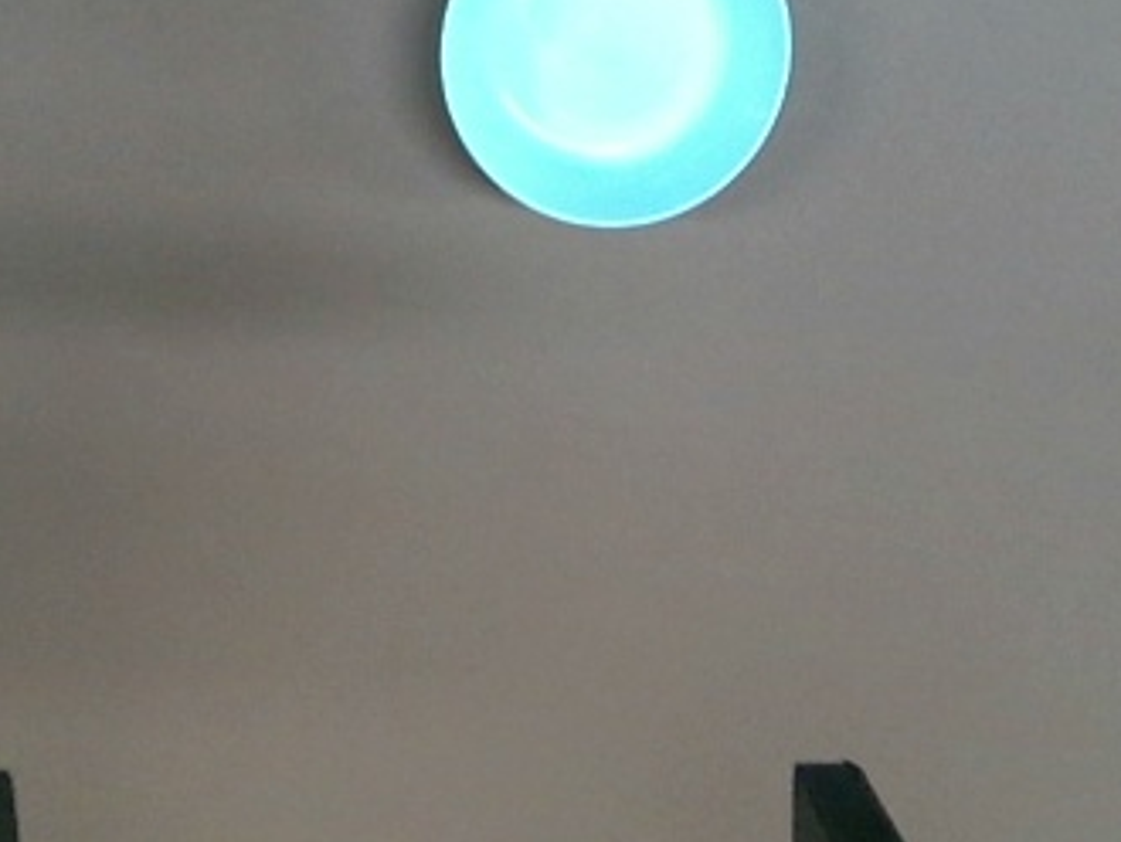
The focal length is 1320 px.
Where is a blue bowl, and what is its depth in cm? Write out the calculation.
Pixel: (616, 15)
Edge pixels: (443, 50), (789, 50)
Apparent size = 789 - 443 = 346 px
Physical size ~ 11.9 cm
Distance from the camera = focal length * physical size / apparent size = 1320 * 11.9 / 346 = 45.4 cm
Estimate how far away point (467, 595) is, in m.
0.554
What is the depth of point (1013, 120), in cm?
49.3
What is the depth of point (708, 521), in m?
0.544
